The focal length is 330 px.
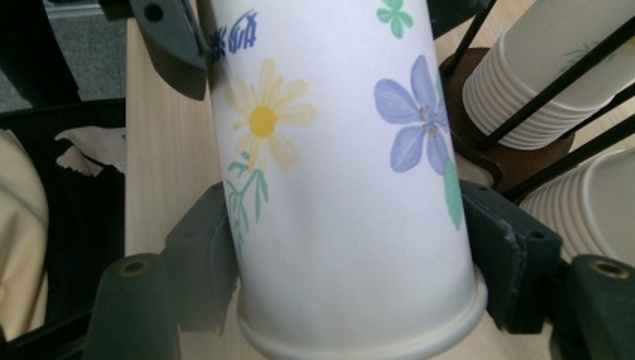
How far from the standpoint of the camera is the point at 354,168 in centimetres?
6.2

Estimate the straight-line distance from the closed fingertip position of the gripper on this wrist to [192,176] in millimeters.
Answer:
126

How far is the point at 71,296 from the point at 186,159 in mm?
127

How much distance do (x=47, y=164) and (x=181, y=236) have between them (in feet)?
0.899

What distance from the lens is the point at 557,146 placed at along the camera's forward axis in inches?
8.84

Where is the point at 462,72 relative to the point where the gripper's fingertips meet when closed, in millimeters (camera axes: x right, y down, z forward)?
(100, -87, 131)

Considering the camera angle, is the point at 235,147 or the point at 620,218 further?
the point at 620,218

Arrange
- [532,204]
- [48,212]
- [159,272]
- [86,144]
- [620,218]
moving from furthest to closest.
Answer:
1. [86,144]
2. [48,212]
3. [532,204]
4. [620,218]
5. [159,272]

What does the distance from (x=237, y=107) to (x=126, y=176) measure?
0.547ft

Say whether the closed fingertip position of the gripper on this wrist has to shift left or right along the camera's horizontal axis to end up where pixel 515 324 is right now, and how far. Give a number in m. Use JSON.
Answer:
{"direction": "right", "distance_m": 0.034}

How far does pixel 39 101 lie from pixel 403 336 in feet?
1.539

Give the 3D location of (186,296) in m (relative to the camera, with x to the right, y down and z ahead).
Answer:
(-0.028, 0.025, 0.069)

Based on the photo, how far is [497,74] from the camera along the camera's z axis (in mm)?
196

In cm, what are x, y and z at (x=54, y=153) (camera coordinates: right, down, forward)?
(-21.8, -2.1, 26.8)

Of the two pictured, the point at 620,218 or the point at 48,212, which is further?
the point at 48,212

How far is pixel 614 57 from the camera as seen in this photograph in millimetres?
151

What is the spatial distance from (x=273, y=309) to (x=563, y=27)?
0.610 ft

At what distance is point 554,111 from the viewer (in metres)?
0.183

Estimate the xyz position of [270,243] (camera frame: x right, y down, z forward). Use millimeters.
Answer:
(-10, 13, 67)

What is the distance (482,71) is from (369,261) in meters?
0.199

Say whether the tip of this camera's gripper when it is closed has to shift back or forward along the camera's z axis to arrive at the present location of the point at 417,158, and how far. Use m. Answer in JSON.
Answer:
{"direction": "back", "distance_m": 0.048}

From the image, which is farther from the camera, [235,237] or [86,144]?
[86,144]

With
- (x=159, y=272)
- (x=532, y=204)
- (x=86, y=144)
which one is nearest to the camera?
(x=159, y=272)

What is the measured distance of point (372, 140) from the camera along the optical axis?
0.062 metres

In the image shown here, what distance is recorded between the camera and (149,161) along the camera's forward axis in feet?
0.675

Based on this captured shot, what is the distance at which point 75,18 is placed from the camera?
933 mm

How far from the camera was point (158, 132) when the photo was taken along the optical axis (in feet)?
0.702
